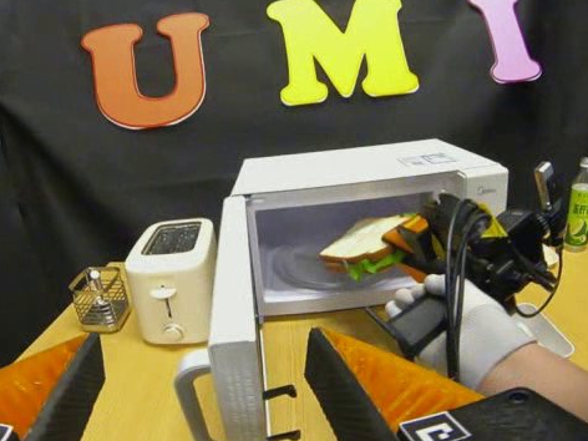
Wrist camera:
what depth is the point at column 493, row 410 at
A: 5 cm
B: 8 cm
Answer:
B
what depth is the point at column 112, row 4 at
A: 53 cm
B: 78 cm
C: 35 cm
Answer:
B
what depth is the point at column 414, row 421 at
A: 9 cm
B: 4 cm
C: 13 cm
D: 6 cm
Answer:
A
what depth is the point at column 188, row 213 at
A: 53 cm
B: 97 cm
C: 29 cm
D: 16 cm
Answer:
B
what depth is the point at column 87, row 147 at
A: 87 cm
B: 175 cm
Answer:
A
what depth is the point at column 467, row 20 at
A: 50 cm
B: 89 cm
C: 157 cm
D: 277 cm
Answer:
B
what is distance between the point at column 493, row 410 and the point at column 188, row 213
A: 94 cm
B: 25 cm
C: 49 cm
D: 182 cm
Answer:
A
distance from camera to the point at column 325, row 95?
A: 144 cm
B: 94 cm
C: 221 cm
Answer:
B
